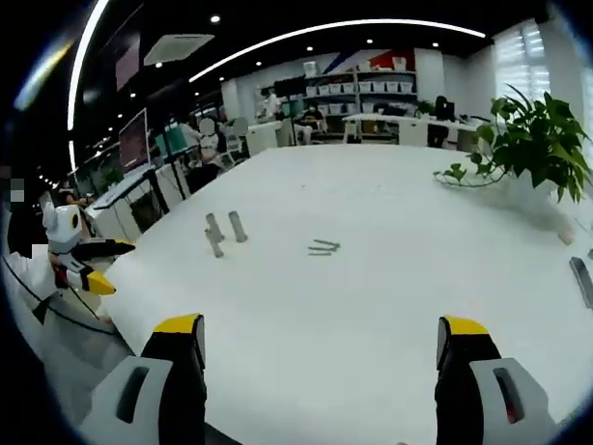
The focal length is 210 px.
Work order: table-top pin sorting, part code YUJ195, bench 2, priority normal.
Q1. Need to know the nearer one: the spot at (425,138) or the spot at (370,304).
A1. The spot at (370,304).

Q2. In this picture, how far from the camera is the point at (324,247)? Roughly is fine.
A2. 0.37 meters.

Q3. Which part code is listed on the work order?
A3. YUJ195

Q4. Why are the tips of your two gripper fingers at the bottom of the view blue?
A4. They aren't blue; the tips have yellow on them.

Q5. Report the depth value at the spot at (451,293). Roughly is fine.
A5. 0.23 meters.

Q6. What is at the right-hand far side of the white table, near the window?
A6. It is a leafy green plant with trailing stems.

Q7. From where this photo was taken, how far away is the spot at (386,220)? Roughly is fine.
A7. 0.43 meters.

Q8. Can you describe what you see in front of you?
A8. I see a big white table with a few small metallic pieces and a leafy plant on it, black-and-yellow gripper fingers in the foreground, and a busy room with shelves behind under a dark ceiling.

